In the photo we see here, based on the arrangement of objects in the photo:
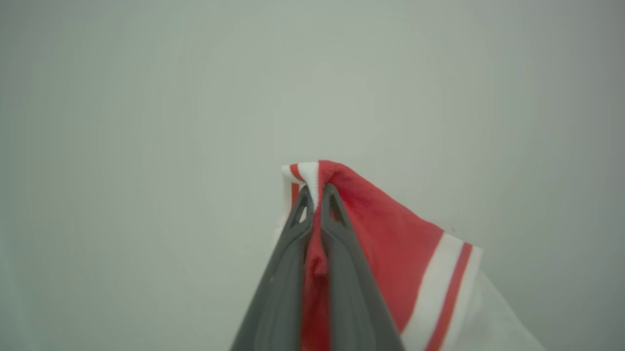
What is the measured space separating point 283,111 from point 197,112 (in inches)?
5.56

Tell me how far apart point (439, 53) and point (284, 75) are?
10.70 inches

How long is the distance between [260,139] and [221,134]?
0.209 ft

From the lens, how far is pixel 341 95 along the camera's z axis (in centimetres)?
40.4

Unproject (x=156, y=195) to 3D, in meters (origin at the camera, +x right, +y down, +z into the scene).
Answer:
(-0.253, 0.015, 0.378)

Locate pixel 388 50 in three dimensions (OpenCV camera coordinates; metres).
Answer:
(0.131, -0.235, 0.405)

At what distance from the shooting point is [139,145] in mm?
373

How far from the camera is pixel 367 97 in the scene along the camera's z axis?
0.408 m

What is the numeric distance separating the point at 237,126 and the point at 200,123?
59 millimetres

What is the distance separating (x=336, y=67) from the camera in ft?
1.318

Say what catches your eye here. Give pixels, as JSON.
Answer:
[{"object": "garment", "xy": [390, 234]}]

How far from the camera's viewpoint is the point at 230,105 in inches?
15.31

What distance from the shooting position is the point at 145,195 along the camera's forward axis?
37.6 cm

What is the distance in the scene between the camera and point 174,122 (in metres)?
0.379

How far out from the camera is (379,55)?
0.405 m
